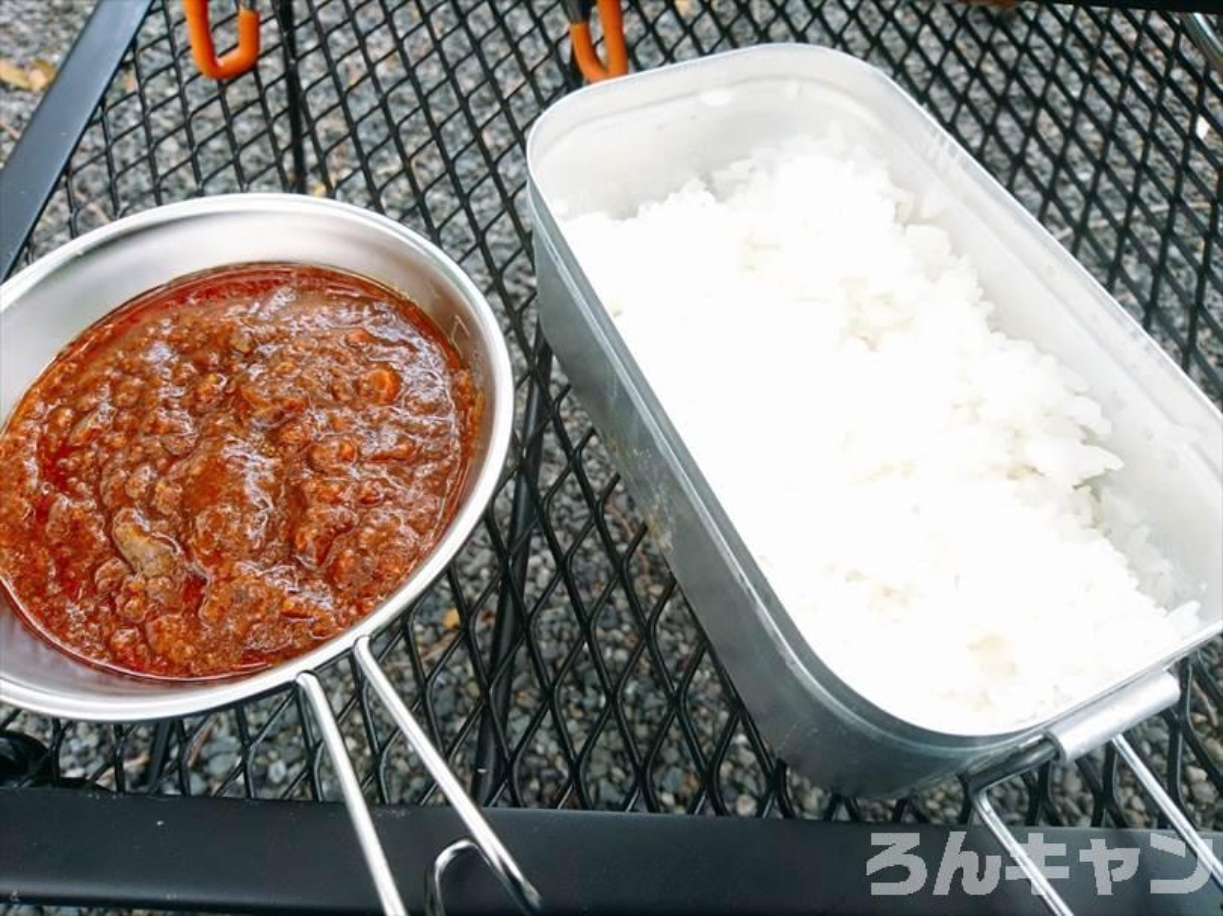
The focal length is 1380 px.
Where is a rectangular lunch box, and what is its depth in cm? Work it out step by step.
Position in the image: (1028, 305)
Endpoints: (624, 82), (1113, 734)
Apparent size = √((1113 - 624)² + (734 - 82)²) = 815 px
Real size ≈ 15.7 cm
Distance from the camera = focal length · real size / apparent size = 1380 · 15.7 / 815 = 26.6 cm
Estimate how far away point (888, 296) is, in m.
0.298
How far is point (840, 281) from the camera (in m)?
0.299
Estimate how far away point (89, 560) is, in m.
0.244
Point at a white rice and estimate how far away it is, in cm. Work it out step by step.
Position in the image: (887, 439)
Endpoints: (678, 190), (1095, 688)
Apparent size = √((1095 - 678)² + (688 - 190)²) = 650 px
Real size ≈ 12.9 cm
Distance from the camera = focal length · real size / apparent size = 1380 · 12.9 / 650 = 27.4 cm
